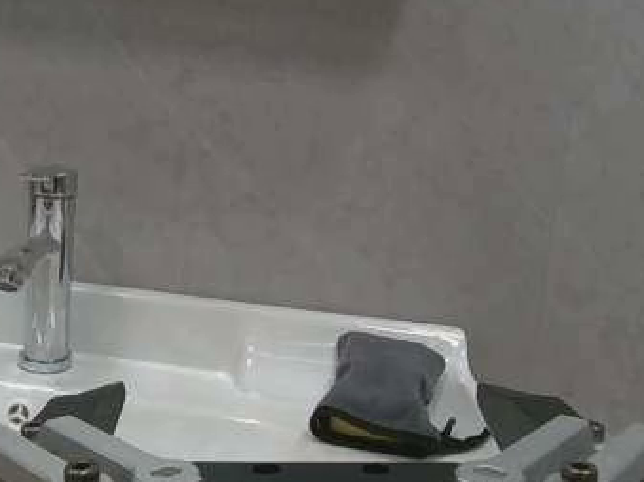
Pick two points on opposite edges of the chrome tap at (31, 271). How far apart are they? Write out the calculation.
True size ≈ 18.9 cm
Edges: (29, 368), (34, 171)
Apparent size = sqrt((34 - 29)^2 + (368 - 171)^2) = 197 px
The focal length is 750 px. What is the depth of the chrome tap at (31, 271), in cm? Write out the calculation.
Depth = focal length * true size / apparent size = 750 * 18.9 / 197 = 72.0 cm
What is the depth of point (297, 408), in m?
0.664
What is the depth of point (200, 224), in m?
0.752
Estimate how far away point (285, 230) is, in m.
0.749
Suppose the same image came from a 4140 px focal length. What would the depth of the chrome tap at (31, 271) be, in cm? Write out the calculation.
Depth = focal length * true size / apparent size = 4140 * 18.9 / 197 = 397.2 cm
